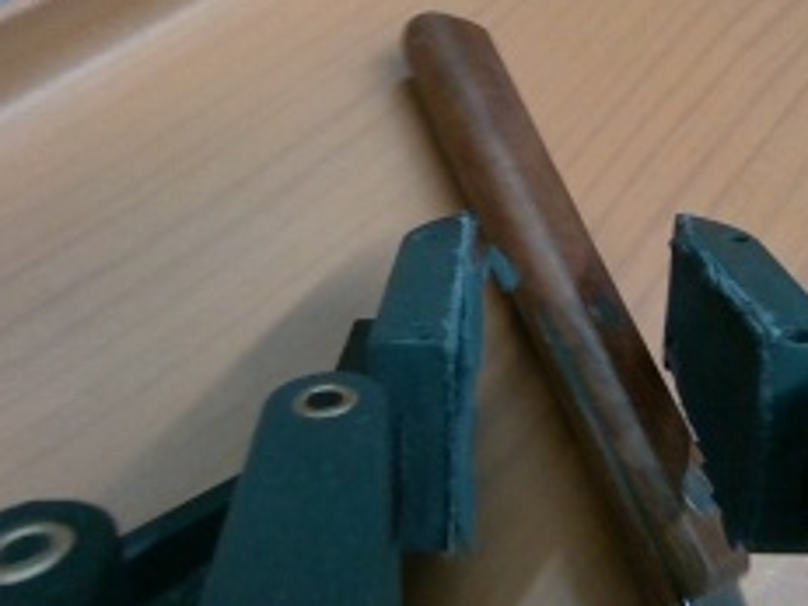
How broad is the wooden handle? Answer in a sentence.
For the wooden handle, the width is 13 millimeters.
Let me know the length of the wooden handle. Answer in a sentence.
The longest visible dimension of the wooden handle is 88 millimeters.
